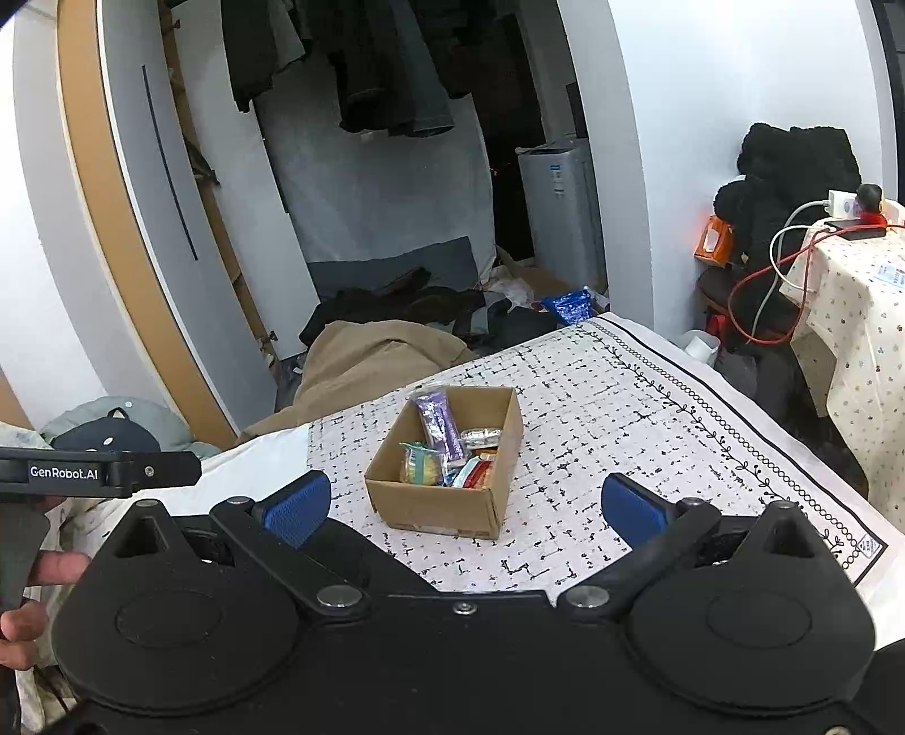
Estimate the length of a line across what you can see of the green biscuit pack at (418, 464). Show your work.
True size ≈ 5.6 cm
Edges: (401, 464), (442, 464)
Size in pixels = 442 − 401 = 41 px
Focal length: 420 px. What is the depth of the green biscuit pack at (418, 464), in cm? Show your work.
Depth = focal length × true size / size in pixels = 420 × 5.6 / 41 = 57.4 cm
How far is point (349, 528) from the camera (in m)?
0.384
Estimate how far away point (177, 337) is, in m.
1.017
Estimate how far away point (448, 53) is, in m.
1.237
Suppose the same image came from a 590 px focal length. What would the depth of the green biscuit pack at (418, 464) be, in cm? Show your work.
Depth = focal length × true size / size in pixels = 590 × 5.6 / 41 = 80.6 cm
